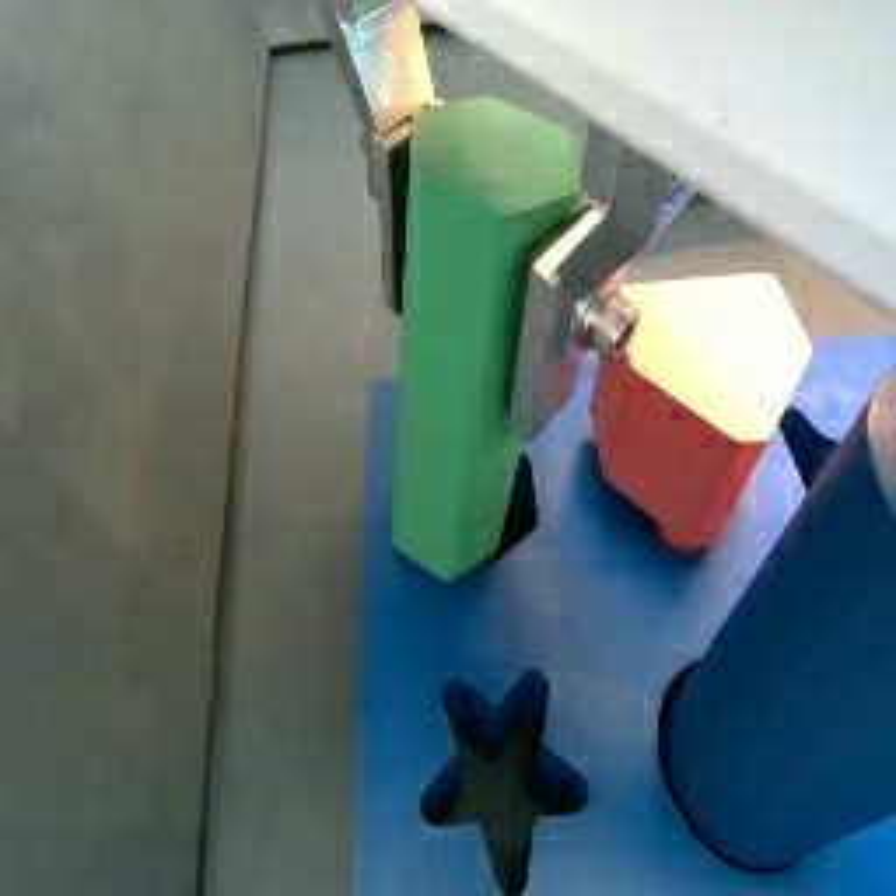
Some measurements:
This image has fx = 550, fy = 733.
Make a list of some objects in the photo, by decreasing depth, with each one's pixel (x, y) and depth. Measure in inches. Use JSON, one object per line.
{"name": "blue shape sorter board", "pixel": [593, 600], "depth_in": 7.1}
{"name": "red block", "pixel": [684, 418], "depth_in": 5.9}
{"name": "blue cylinder", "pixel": [778, 743], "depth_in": 4.1}

